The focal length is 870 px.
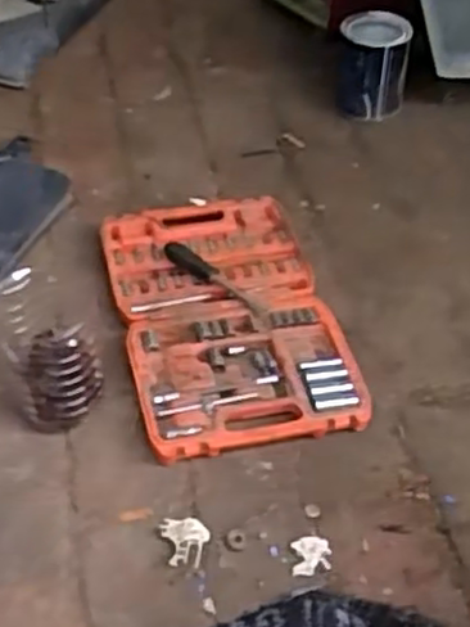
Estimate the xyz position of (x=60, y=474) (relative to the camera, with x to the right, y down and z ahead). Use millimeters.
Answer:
(-179, 166, 894)

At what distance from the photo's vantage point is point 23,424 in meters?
0.935

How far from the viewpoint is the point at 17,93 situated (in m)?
1.366

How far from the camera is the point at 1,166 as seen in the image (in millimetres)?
1179

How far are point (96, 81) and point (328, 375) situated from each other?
712 mm

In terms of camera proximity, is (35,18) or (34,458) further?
(35,18)

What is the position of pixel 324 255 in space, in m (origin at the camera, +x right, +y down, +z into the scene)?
(0.116, -0.076, 1.135)

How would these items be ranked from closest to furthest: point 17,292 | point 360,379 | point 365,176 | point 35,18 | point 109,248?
1. point 17,292
2. point 360,379
3. point 109,248
4. point 365,176
5. point 35,18

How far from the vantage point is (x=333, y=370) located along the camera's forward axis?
982 millimetres

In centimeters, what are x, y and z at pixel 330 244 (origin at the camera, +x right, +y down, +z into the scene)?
(12.6, -9.1, 115.0)

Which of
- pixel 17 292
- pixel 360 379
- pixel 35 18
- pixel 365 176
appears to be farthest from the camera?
pixel 35 18

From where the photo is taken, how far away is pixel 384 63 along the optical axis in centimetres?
127.8

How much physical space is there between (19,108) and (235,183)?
1.270 ft

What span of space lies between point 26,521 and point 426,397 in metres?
0.464

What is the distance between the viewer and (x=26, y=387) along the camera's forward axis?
2.940 feet

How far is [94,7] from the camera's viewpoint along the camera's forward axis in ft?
4.955

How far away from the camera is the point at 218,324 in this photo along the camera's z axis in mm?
1022

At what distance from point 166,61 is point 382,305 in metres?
0.609

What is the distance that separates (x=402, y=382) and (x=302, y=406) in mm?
143

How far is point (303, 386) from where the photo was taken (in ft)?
3.182

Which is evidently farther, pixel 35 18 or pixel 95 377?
pixel 35 18

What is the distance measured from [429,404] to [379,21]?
0.622 m

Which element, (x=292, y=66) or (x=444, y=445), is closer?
(x=444, y=445)
